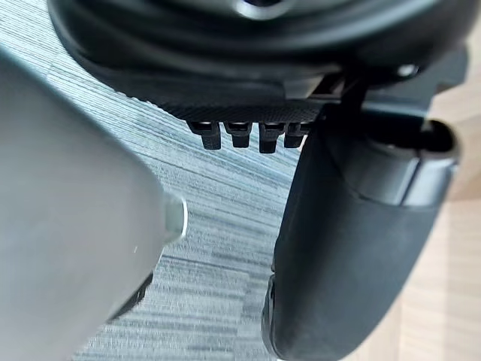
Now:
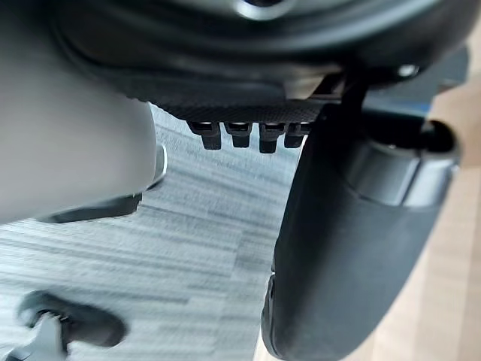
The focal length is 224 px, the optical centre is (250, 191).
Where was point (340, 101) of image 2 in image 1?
on the gripper
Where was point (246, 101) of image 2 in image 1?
on the gripper
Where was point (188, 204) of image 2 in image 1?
[189, 246]
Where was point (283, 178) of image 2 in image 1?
hidden
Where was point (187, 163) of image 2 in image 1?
[189, 200]
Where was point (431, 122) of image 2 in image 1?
on the gripper
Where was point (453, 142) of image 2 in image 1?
on the gripper
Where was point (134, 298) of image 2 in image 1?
out of view
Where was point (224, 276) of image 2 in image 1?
[230, 330]
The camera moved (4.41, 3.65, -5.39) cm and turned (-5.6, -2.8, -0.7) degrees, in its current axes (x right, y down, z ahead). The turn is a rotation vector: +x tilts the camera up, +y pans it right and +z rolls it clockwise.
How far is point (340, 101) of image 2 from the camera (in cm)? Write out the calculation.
Match in image 1: it moves with the camera, so can't triangulate
Estimated depth ~ 5.6 cm
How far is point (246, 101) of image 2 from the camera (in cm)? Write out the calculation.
Match in image 1: it moves with the camera, so can't triangulate
Estimated depth ~ 6.2 cm
